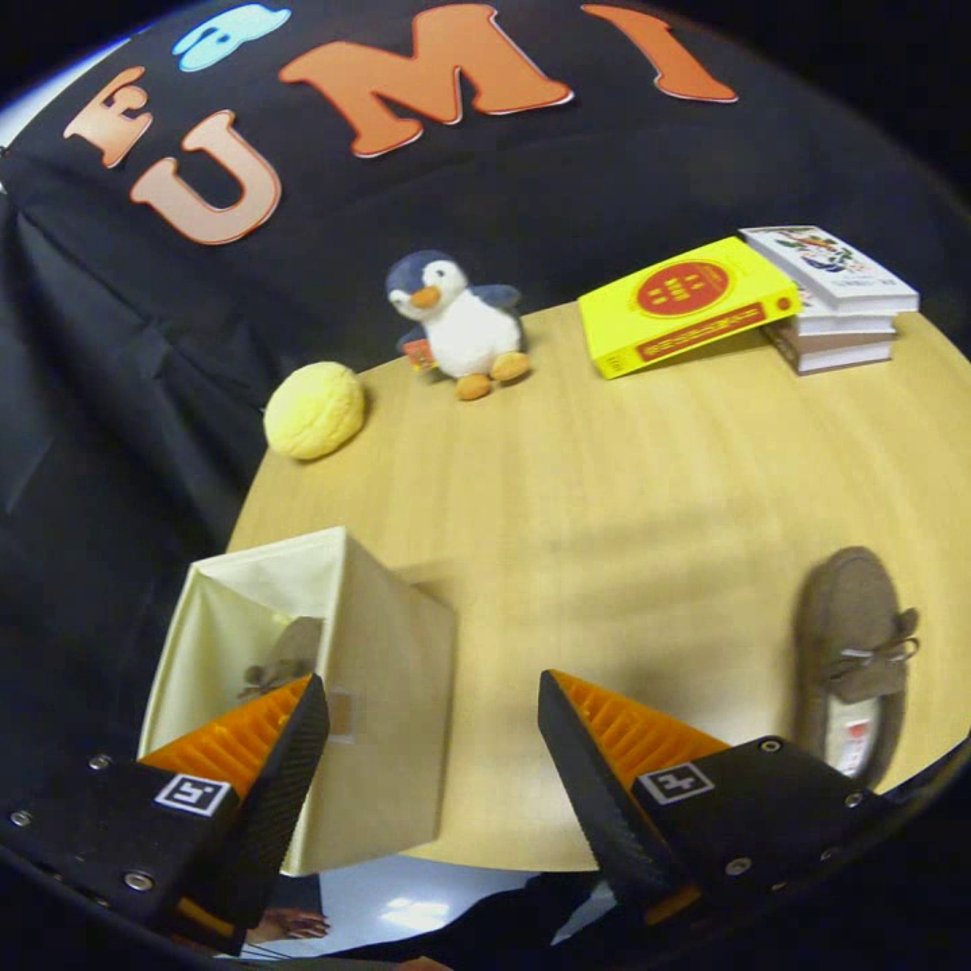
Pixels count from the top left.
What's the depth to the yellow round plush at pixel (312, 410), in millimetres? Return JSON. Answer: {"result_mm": 574}
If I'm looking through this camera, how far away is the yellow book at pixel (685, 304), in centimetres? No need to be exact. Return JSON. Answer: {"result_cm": 37}
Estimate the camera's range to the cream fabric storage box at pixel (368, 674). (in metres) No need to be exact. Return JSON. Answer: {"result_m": 0.24}
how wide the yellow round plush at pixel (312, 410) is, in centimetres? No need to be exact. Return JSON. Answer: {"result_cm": 15}
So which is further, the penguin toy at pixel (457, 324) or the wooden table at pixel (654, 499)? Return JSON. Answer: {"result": "penguin toy"}
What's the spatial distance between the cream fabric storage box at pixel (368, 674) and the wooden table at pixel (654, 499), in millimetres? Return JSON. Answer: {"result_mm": 283}
